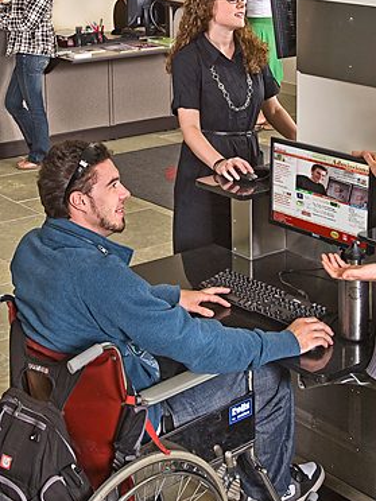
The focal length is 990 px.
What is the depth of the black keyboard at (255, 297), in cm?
287.9
